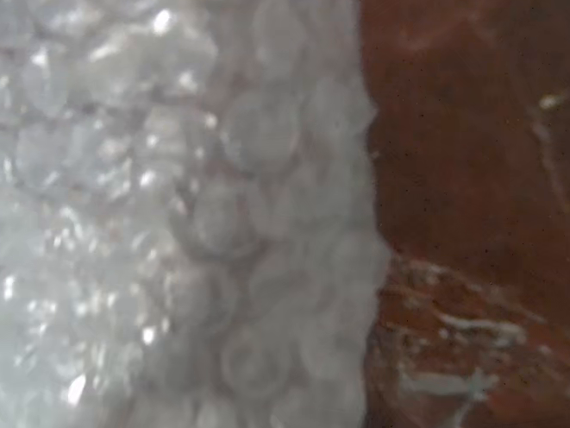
Q1. the depth at the spot at <110, 190>? In centimetres, please. Roughly is fine. Digits only.
A1. 8

Q2. More than 10 centimeters between the camera and the spot at <563, 147>?
A2. No

Q3. I'd like to know the distance between the spot at <563, 147> and the spot at <29, 99>. In centimetres, please. Roughly is fine. Digits only.
A3. 7

